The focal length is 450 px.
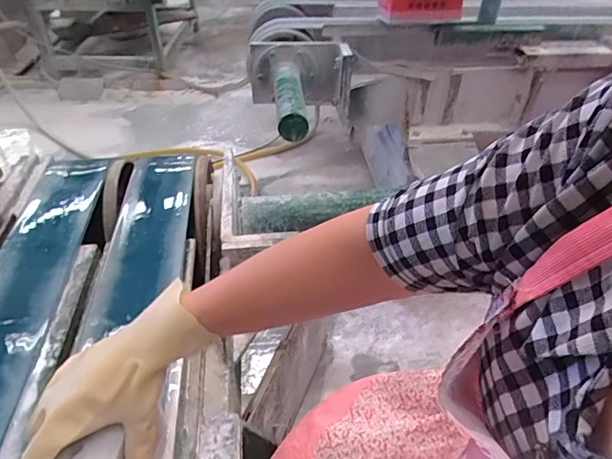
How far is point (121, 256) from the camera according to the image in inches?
26.35

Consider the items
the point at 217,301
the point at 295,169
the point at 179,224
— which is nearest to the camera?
the point at 217,301

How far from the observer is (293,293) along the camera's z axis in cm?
37.5

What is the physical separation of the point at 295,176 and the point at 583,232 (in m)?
2.102

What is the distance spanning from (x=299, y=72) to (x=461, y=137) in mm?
681

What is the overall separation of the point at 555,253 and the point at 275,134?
7.902ft

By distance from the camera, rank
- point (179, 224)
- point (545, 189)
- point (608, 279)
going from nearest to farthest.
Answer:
point (608, 279)
point (545, 189)
point (179, 224)

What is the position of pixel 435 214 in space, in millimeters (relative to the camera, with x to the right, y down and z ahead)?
(83, -10, 293)

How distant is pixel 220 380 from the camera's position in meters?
0.679

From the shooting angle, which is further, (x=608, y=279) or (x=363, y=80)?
(x=363, y=80)

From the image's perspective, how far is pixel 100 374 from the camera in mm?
364

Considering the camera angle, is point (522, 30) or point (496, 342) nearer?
point (496, 342)

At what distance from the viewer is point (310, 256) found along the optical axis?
0.375 m

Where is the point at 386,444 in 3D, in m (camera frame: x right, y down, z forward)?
(0.098, 0.263, 0.554)

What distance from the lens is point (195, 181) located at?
858 millimetres

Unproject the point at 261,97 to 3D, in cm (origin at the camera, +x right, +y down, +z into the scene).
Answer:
(-16.6, -49.0, 167.7)

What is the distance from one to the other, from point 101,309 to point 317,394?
2.926 feet

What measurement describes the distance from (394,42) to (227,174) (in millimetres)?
994

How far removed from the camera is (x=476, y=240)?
0.272 metres

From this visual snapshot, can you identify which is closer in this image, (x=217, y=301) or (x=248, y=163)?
(x=217, y=301)

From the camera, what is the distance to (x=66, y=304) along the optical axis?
61.3 cm

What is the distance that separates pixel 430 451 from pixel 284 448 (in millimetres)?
204

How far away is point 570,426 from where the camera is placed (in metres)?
0.205
